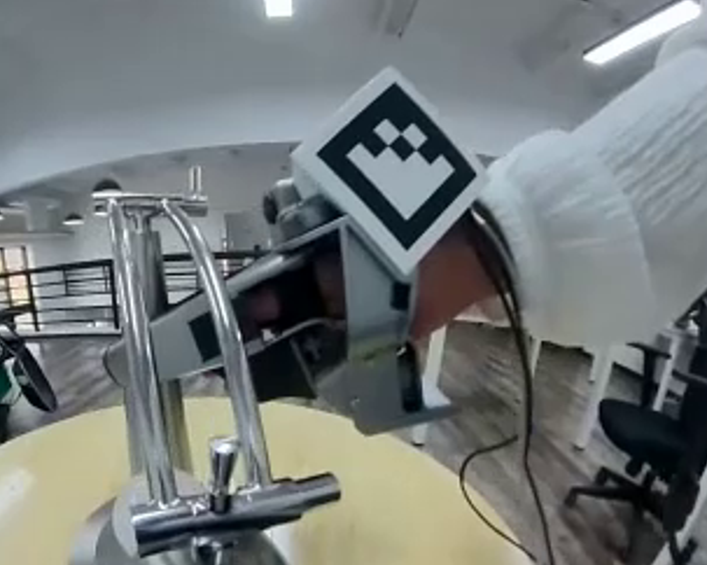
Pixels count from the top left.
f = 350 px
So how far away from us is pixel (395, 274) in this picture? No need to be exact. 16 centimeters
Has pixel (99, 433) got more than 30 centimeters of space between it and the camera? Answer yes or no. yes
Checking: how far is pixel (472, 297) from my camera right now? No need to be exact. 20 centimeters
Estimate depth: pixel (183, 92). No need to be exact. 363 centimeters
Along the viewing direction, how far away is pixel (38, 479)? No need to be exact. 25 centimeters
